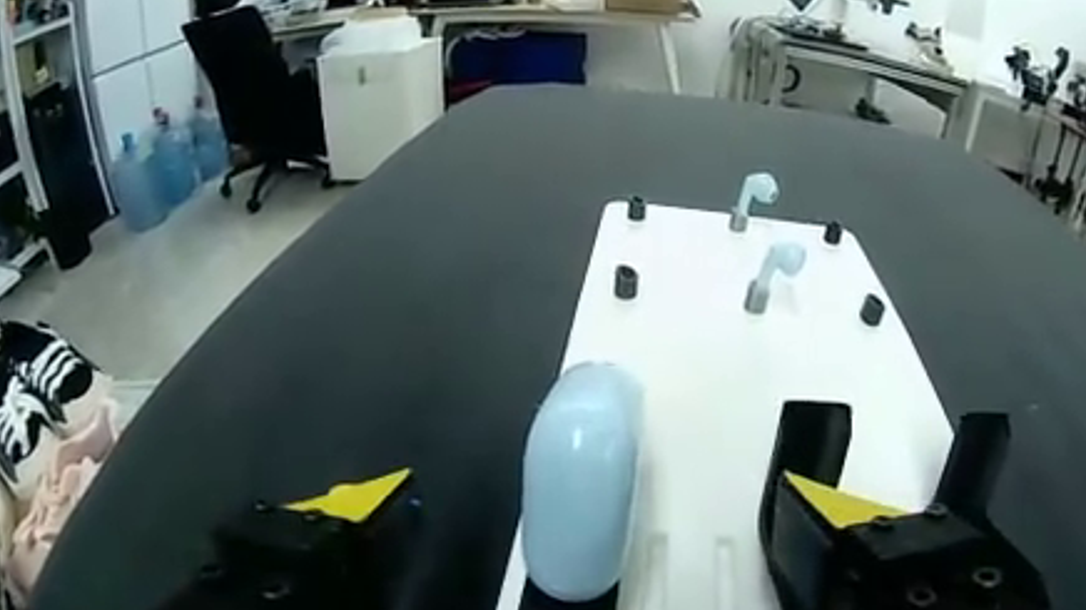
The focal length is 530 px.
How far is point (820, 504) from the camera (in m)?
0.089
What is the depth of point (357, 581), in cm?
7.3
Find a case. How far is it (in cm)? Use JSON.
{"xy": [581, 476], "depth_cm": 9.6}
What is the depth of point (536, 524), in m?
0.097
